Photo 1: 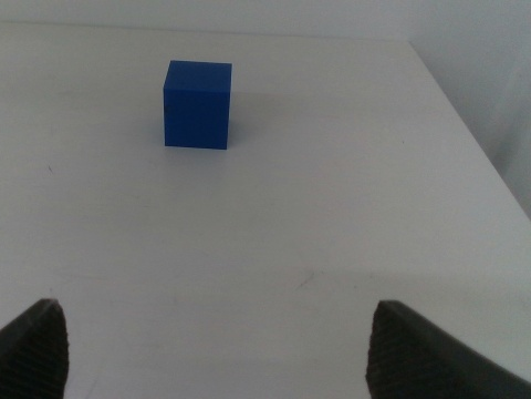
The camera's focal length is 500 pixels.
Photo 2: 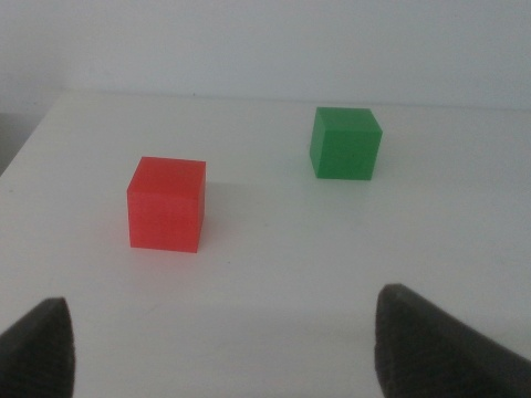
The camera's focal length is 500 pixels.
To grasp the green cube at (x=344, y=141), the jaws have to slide right.
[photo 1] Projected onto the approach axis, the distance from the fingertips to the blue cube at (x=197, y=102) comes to 0.29 m.
